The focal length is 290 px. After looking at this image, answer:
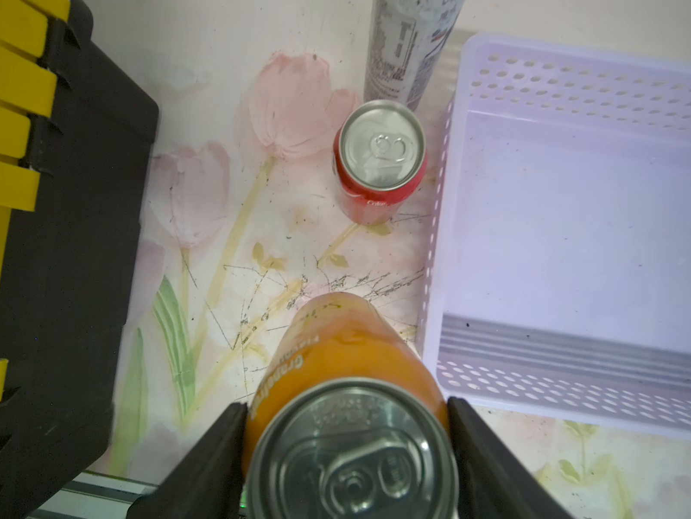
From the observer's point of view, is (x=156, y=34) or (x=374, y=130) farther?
(x=156, y=34)

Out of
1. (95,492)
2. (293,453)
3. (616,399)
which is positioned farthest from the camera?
(95,492)

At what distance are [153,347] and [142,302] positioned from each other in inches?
1.74

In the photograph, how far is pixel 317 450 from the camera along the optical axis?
0.076 meters

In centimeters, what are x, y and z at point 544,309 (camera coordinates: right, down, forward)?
(19.7, 4.5, 28.9)

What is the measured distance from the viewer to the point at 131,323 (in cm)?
29.3

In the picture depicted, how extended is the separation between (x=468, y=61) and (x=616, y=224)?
0.223 meters

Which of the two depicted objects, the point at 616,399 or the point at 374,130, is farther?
the point at 616,399

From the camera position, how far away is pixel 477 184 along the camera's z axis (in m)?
0.293

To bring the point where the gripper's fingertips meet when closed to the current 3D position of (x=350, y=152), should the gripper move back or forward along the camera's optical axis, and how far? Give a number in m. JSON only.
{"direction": "forward", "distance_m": 0.087}

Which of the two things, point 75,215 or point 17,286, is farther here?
point 75,215

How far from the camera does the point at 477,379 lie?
0.239 meters

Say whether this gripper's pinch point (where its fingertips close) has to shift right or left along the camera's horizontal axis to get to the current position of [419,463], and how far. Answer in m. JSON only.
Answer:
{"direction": "right", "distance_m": 0.018}

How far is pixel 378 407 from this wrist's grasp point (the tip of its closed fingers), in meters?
0.024

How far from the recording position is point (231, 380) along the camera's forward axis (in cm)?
29.0

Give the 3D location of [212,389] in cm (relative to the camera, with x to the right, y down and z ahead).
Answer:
(-13.2, 12.0, 29.0)

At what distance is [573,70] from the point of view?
0.751 ft

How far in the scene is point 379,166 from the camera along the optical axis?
182 mm

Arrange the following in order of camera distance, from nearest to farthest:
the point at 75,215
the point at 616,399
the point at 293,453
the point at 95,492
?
the point at 293,453 → the point at 75,215 → the point at 616,399 → the point at 95,492

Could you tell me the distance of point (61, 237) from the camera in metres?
0.199

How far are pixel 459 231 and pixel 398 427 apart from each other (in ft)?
0.807

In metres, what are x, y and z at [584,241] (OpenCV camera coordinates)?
(0.240, -0.018, 0.291)

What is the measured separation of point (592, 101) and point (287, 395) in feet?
1.120

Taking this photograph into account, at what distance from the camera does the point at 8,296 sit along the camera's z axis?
0.555 feet

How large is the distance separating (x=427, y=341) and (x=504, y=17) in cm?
32.7

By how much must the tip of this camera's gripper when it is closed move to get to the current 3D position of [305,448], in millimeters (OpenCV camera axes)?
(-11, -3, -20)

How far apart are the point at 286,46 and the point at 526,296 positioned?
0.343 metres
